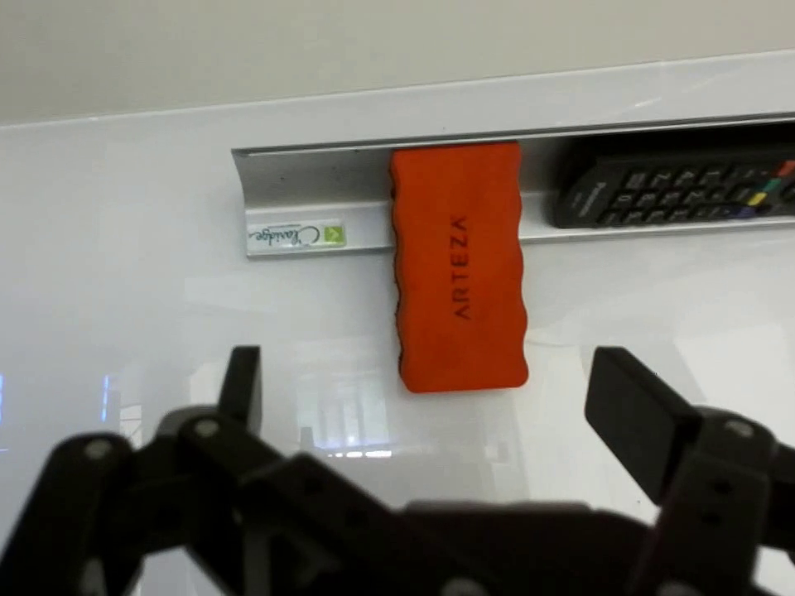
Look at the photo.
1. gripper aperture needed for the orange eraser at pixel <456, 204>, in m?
0.055 m
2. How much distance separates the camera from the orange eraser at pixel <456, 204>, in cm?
26.8 cm
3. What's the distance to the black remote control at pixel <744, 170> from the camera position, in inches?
10.4 in
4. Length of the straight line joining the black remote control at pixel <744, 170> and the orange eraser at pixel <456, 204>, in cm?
12.4 cm
